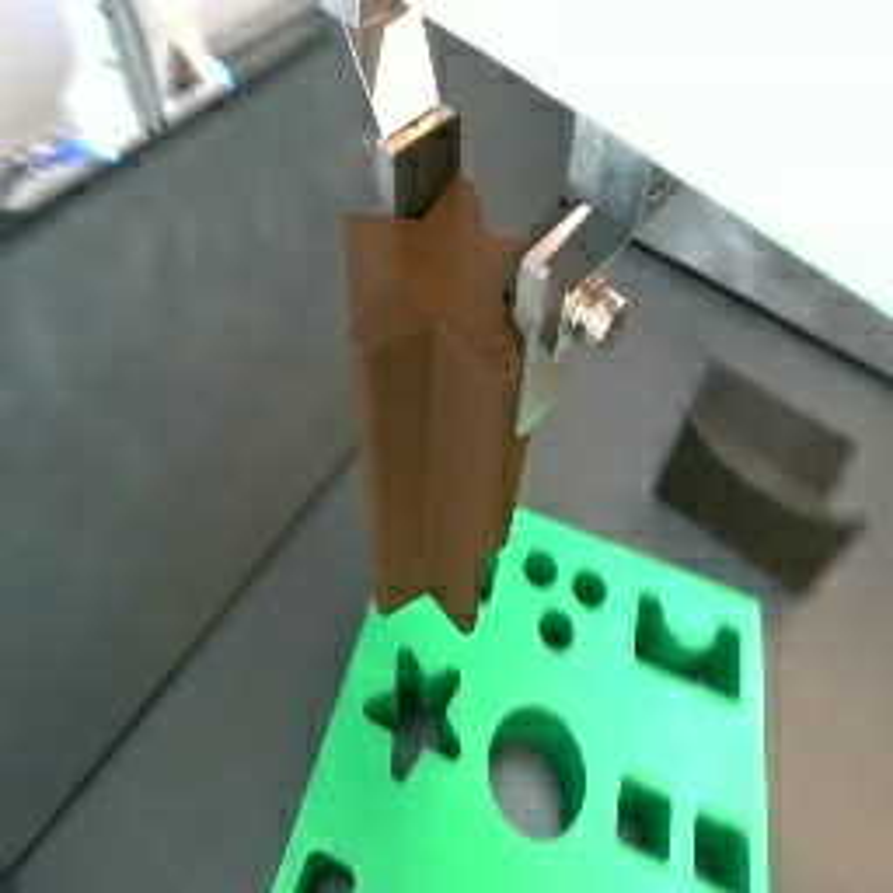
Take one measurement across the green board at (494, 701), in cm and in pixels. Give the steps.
Physical size ≈ 24.1 cm
Endpoints: (340, 701), (762, 701)
Apparent size = 762 − 340 = 422 px
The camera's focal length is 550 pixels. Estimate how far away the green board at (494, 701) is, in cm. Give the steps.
Depth = focal length × physical size ÷ apparent size = 550 × 24.1 ÷ 422 = 31.4 cm
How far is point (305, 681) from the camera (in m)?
0.360
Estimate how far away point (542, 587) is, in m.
0.374
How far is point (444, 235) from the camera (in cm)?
14.5
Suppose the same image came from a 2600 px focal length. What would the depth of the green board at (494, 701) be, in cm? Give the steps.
Depth = focal length × physical size ÷ apparent size = 2600 × 24.1 ÷ 422 = 148.5 cm
